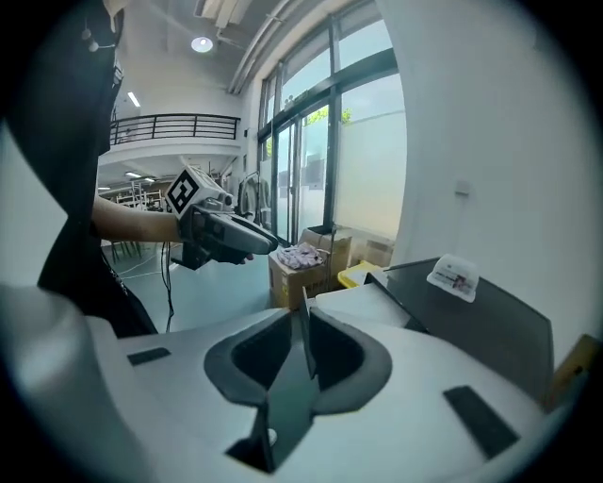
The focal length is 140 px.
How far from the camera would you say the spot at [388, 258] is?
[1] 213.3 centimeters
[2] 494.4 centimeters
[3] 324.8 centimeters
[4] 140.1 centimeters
[4]
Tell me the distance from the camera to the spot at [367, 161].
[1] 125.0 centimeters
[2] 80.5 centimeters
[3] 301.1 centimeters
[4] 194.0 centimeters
[1]
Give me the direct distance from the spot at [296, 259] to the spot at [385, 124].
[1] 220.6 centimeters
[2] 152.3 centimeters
[2]
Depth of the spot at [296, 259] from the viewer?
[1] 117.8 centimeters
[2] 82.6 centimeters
[1]
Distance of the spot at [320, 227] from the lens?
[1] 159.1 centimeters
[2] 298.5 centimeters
[1]
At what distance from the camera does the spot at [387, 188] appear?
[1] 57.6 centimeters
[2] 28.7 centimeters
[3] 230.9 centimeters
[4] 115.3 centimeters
[4]
